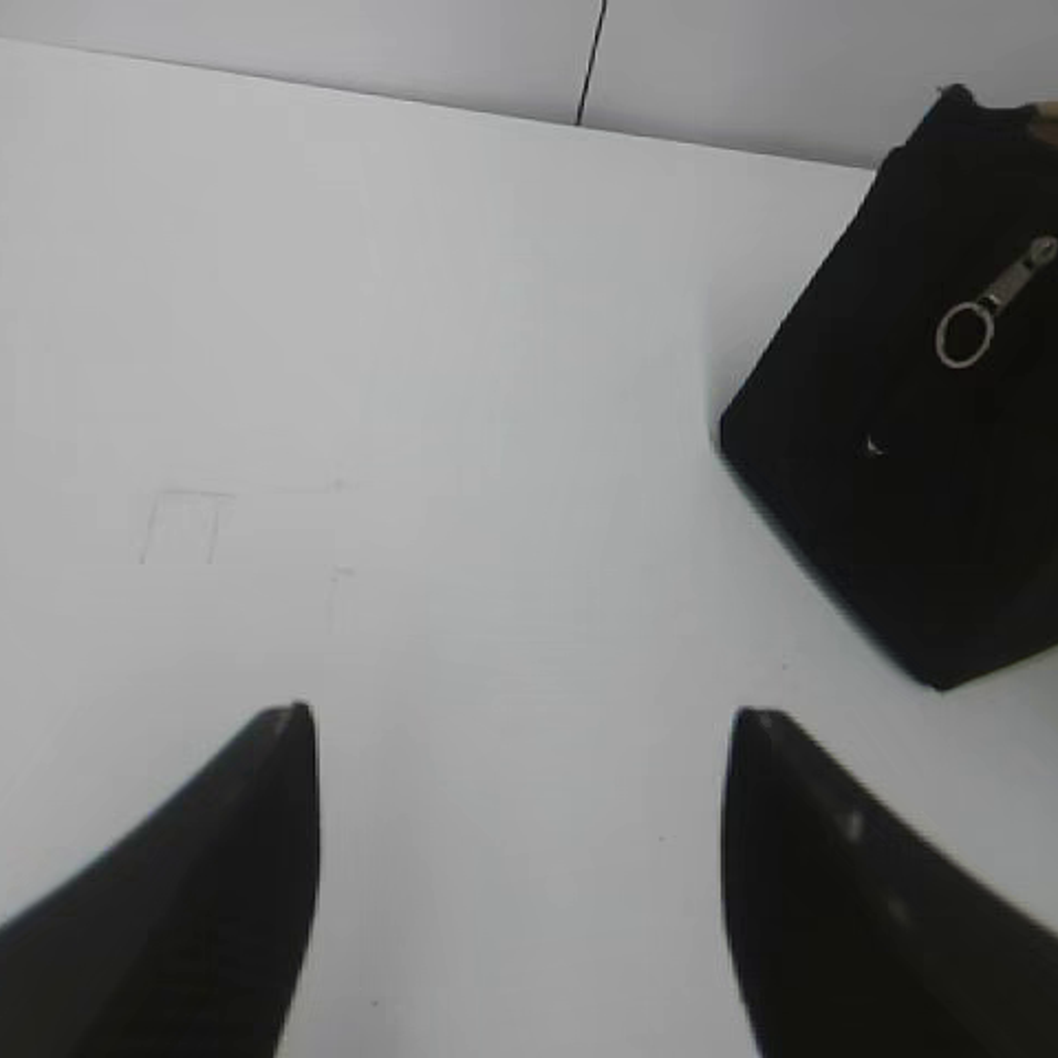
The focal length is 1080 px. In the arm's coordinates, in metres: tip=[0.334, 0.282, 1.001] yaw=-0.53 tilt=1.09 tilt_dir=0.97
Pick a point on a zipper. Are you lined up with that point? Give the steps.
Zipper: at (986, 314)
Spot straight below the gripper: below the image
Offset right in the image: about 0.156 m
Offset up in the image: about 0.208 m
Image right, in the arm's axes = (cos(yaw), sin(yaw)) = (cos(-0.53), sin(-0.53)) = (0.863, -0.506)
Image up, in the arm's axes = (-sin(yaw), cos(yaw)) = (0.506, 0.863)
Move = offset right * image right + offset up * image up = 0.156 * (0.863, -0.506) + 0.208 * (0.506, 0.863) = (0.240, 0.101) m
Goal = tip + move = (0.334, 0.282) + (0.240, 0.101) = (0.574, 0.383) m
Distance to move = sqrt(0.240^2 + 0.101^2) = 0.260 m
Lined up (within 0.02 m)? 0.260 >= 0.02, so no
